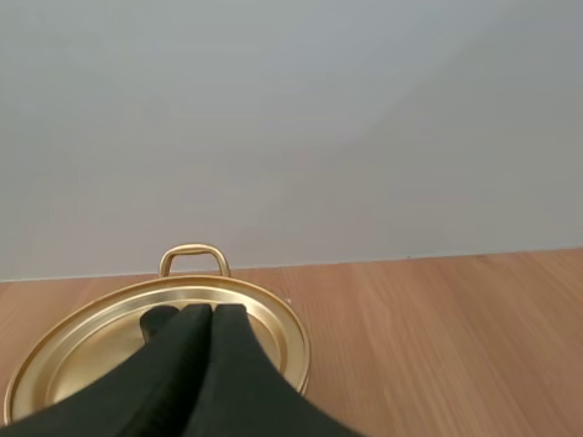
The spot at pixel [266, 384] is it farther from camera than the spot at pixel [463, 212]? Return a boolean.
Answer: False
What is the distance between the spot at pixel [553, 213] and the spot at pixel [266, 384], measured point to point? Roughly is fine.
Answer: About 495 mm
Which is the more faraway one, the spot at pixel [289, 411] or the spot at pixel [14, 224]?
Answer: The spot at pixel [14, 224]
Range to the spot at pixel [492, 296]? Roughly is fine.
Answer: About 441 mm
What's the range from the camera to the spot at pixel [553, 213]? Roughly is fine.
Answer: About 494 mm
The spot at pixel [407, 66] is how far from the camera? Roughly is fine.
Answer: About 423 mm
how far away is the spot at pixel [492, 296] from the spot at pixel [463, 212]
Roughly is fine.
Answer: About 91 mm
